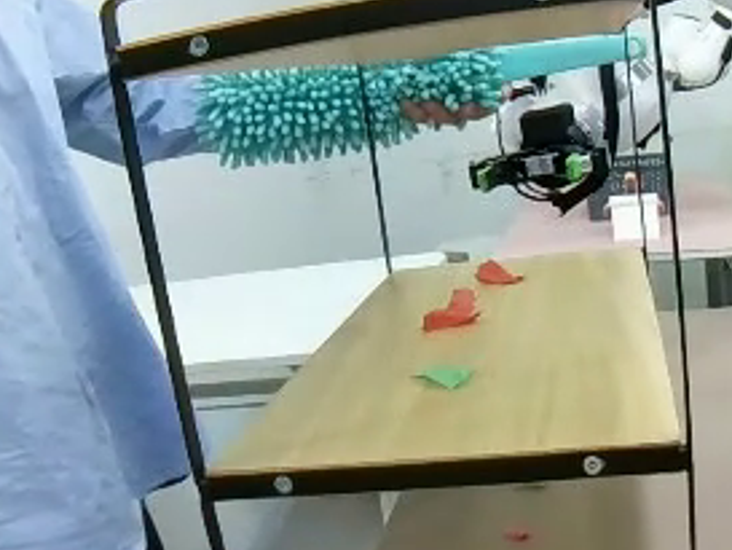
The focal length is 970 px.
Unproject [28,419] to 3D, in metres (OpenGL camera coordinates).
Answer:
(-0.226, -0.092, -0.616)

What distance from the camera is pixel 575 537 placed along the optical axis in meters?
0.624

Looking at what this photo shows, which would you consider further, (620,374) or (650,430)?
(620,374)

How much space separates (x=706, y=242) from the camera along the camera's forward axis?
1.901 metres

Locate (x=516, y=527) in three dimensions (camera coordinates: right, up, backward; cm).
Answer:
(10.4, -17.4, -65.4)

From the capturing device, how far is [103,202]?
2.116m

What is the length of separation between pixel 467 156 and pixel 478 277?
298.4 cm

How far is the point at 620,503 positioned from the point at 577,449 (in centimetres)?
32.5

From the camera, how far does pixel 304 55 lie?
36.6 cm

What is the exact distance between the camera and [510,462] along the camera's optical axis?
37.1 cm

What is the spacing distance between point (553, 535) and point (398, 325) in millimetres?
182

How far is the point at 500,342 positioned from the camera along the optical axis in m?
0.532

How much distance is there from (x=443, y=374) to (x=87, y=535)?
310 mm

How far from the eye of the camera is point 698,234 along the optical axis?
78.11 inches

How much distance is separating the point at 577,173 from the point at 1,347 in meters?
0.684

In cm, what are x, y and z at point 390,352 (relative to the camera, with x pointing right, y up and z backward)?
(1.3, -4.3, -54.2)

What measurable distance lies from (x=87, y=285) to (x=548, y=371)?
394 millimetres

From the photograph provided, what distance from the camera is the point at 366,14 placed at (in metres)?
0.346

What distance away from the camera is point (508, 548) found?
0.622 meters
